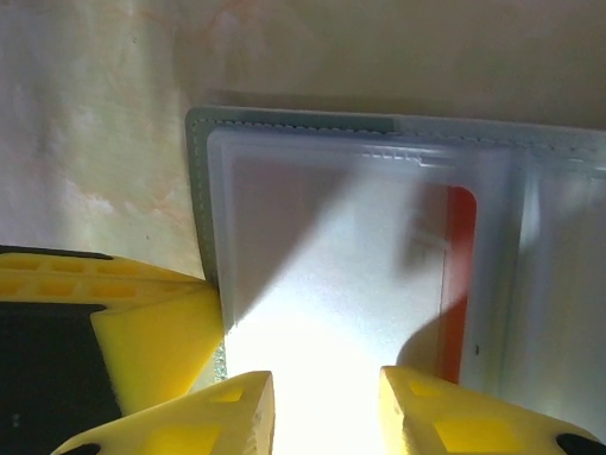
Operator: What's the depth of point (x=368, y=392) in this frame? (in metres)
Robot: 0.099 metres
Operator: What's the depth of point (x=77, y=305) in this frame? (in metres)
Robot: 0.101 metres
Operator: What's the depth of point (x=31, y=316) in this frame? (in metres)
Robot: 0.092 metres
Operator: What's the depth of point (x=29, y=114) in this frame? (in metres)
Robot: 0.189 metres
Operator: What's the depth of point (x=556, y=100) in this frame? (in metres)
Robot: 0.071 metres
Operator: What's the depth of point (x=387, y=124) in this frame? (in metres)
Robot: 0.090 metres
